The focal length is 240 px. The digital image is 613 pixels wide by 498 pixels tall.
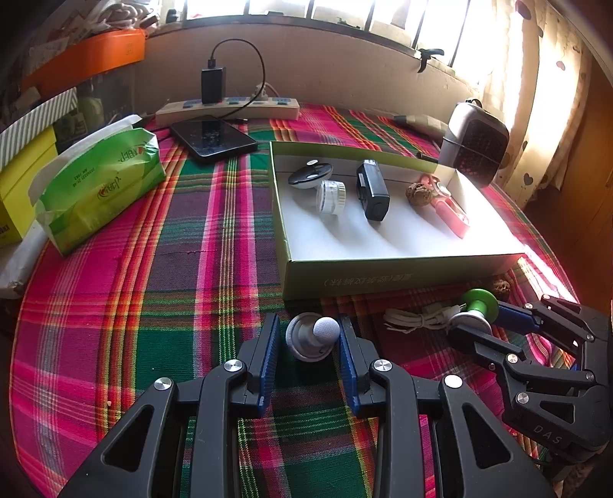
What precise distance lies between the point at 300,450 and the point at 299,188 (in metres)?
0.197

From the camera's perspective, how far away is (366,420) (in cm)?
10.0

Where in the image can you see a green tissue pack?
(100, 184)

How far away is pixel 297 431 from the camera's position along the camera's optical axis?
0.093 meters

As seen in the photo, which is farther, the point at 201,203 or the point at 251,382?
the point at 201,203

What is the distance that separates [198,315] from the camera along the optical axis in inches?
4.86

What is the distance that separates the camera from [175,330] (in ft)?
0.377

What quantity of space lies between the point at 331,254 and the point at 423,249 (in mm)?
86

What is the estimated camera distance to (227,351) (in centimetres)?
11.4

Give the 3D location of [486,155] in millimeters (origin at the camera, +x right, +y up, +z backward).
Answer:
(280, 164, -261)

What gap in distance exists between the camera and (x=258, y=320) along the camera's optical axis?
12.8cm

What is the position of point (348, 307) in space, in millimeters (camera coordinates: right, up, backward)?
(26, -29, -141)

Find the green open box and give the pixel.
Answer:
(383, 276)

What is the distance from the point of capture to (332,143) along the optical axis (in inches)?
11.59

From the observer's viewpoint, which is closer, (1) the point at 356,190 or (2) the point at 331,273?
(2) the point at 331,273

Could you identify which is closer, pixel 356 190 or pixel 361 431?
pixel 361 431

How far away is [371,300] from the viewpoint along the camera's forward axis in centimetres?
14.7

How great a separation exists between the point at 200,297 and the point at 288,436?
93 millimetres

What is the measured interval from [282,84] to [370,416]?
0.580 metres
